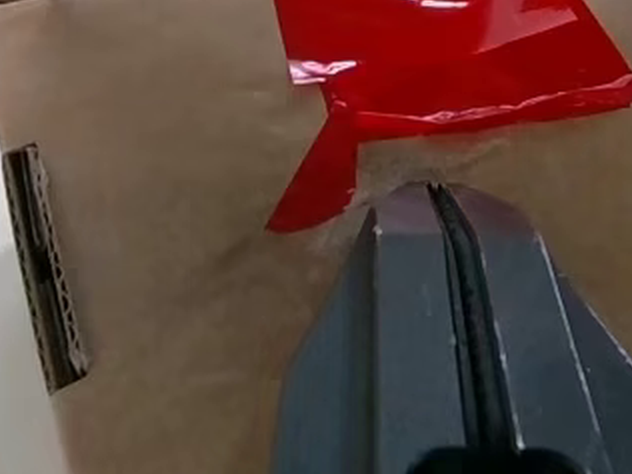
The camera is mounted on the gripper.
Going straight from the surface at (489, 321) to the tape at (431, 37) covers 2.7 inches.
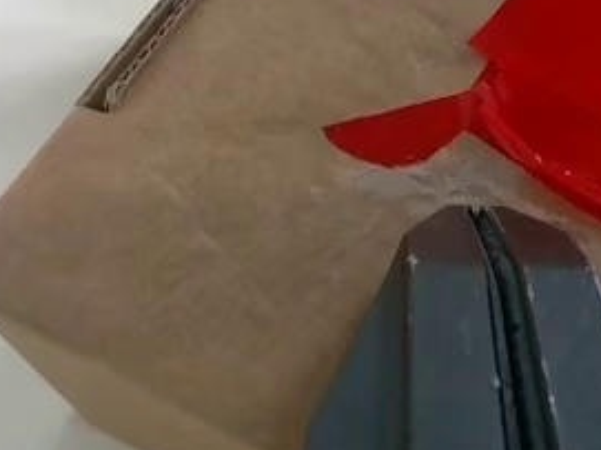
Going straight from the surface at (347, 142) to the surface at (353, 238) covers 0.6 inches.
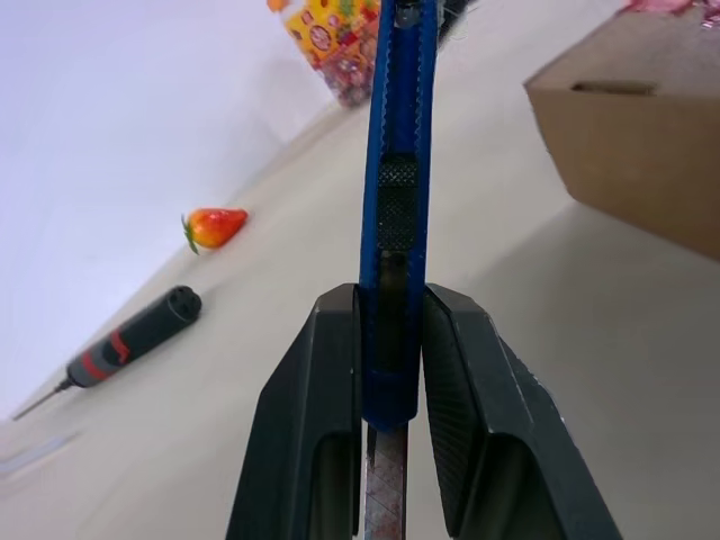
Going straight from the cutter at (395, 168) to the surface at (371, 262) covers 0.8 inches.
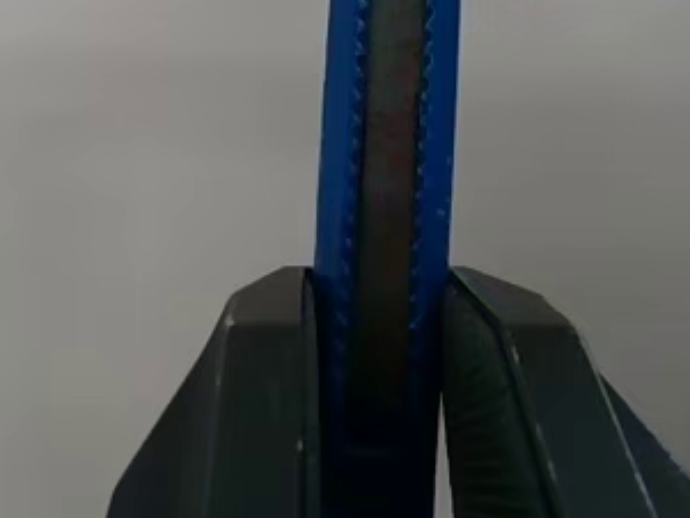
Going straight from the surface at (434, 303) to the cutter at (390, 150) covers 0.6 inches.
